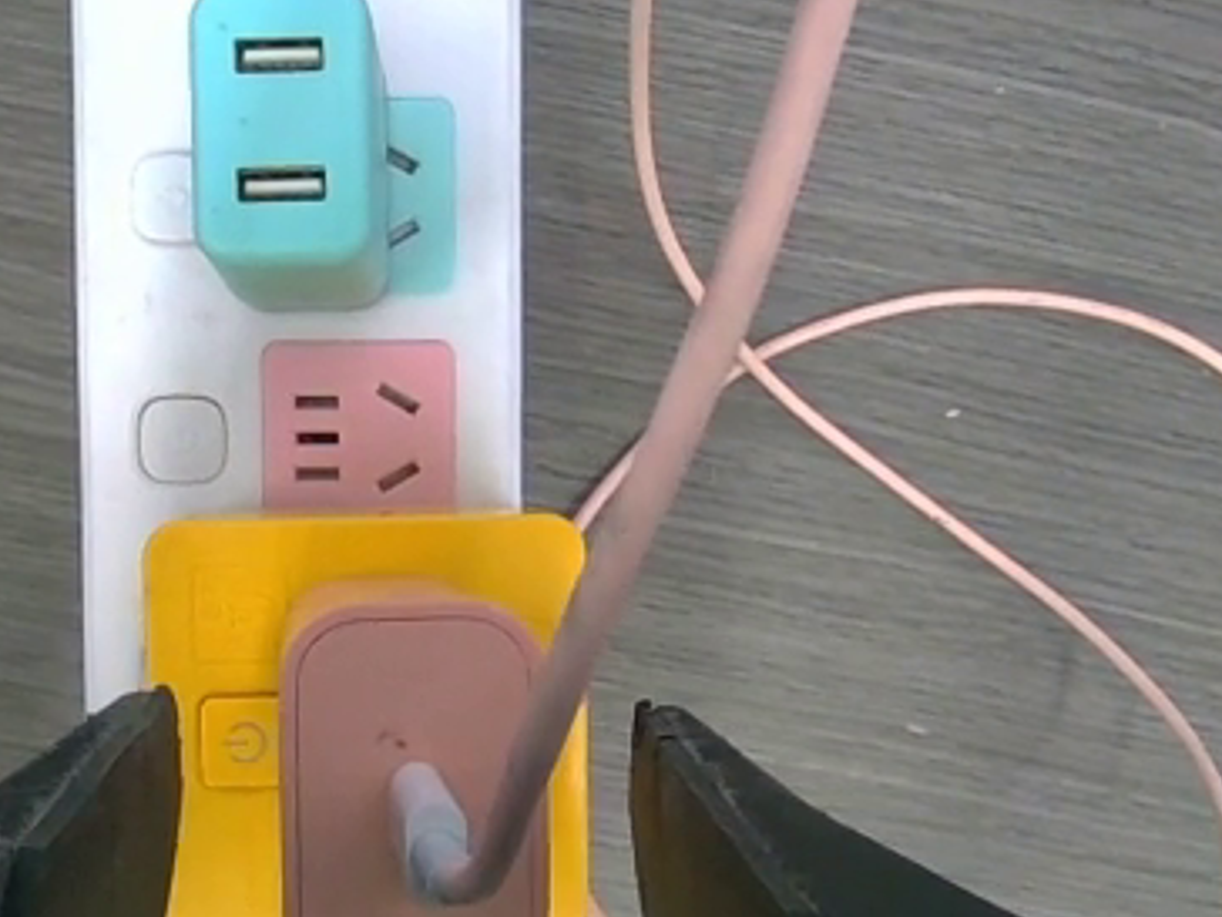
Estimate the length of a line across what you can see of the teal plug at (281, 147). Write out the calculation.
Real size ≈ 2.7 cm
Opposite edges: (191, 150), (386, 144)
Apparent size = √((386 − 191)² + (150 − 144)²) = 195 px
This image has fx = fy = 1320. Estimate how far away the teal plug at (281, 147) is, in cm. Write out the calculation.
Distance from the camera = focal length × real size / apparent size = 1320 × 2.7 / 195 = 18.3 cm
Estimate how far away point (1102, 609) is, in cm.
26.6
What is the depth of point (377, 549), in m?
0.17
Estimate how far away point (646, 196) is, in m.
0.25
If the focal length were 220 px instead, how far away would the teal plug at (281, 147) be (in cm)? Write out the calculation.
Distance from the camera = focal length × real size / apparent size = 220 × 2.7 / 195 = 3.0 cm
